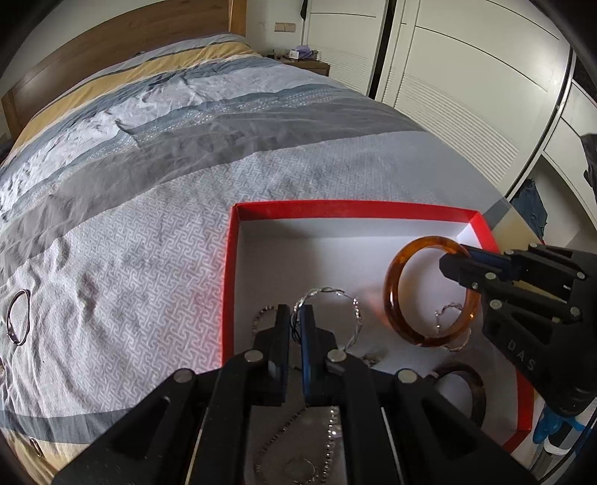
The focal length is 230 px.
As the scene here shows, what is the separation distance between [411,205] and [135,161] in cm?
30.6

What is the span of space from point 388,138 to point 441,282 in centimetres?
22.7

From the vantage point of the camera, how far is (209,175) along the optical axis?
20.2cm

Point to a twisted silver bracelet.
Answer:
(356,310)

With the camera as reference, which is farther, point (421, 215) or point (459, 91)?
point (459, 91)

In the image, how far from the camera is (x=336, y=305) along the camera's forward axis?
0.145 meters

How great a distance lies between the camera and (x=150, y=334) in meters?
0.120

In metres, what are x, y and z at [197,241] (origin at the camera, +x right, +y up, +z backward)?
(-0.073, 0.007, -0.160)

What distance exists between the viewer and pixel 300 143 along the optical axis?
0.243 meters

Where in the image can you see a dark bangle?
(478,391)

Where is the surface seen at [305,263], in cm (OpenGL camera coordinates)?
(0.7, -0.9, -15.9)

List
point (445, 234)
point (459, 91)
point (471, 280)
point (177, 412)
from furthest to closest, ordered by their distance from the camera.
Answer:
point (459, 91) → point (445, 234) → point (471, 280) → point (177, 412)

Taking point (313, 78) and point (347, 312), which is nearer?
point (347, 312)

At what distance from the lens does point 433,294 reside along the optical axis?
0.153m

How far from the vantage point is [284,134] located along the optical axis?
255mm

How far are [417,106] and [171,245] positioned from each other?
1216 mm

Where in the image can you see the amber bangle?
[391, 298]

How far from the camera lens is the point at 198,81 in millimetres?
480

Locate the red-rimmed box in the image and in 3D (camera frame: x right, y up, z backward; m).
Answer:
(335, 206), at (0.026, 0.029, -0.145)

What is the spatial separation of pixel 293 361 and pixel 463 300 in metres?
0.147

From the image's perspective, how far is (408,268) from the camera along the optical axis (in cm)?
16.3
